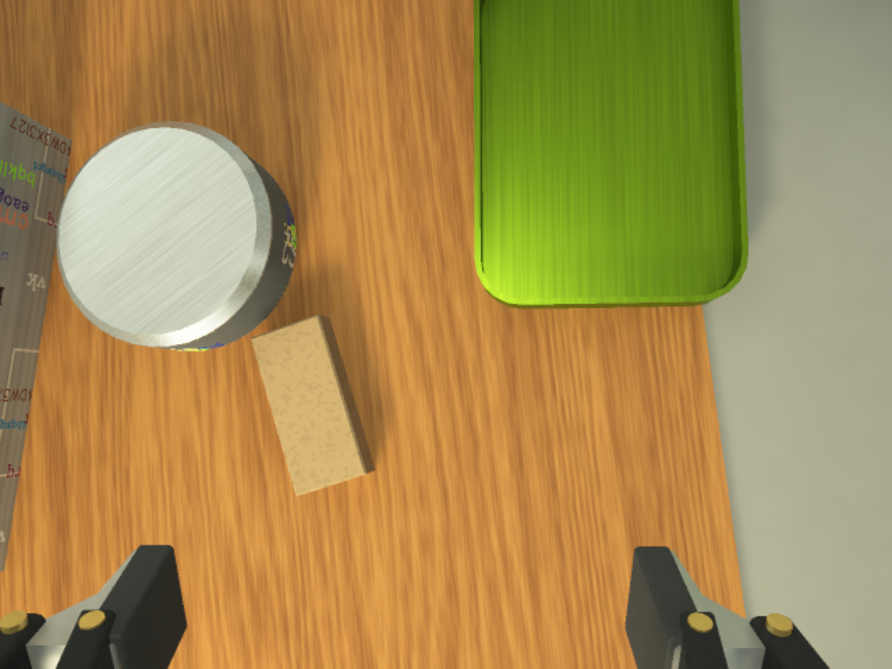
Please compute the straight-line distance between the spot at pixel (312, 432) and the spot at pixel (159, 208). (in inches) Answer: 3.9 inches
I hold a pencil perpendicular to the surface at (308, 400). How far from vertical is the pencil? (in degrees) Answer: 0°
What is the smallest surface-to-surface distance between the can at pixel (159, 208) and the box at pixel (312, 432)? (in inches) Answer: 0.2 inches
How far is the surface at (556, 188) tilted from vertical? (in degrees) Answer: 90°
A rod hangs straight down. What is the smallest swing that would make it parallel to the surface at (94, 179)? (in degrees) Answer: 90°
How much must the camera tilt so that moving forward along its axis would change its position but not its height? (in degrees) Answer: 81°
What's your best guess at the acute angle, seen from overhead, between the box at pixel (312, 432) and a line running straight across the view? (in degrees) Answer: 72°
